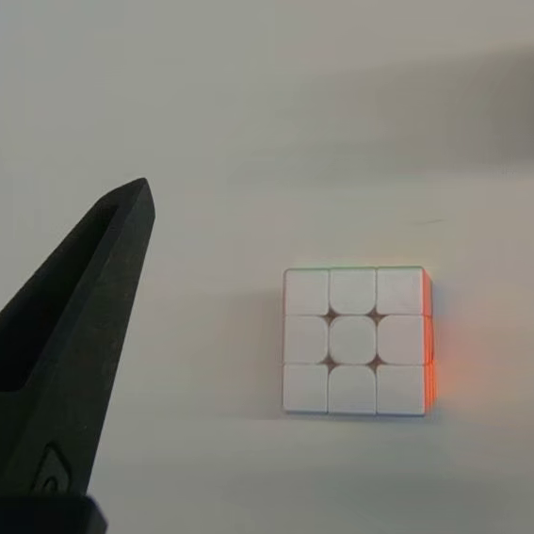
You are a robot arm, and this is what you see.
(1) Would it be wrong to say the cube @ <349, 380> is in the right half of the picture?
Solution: no
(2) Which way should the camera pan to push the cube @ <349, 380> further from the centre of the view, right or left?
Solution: left
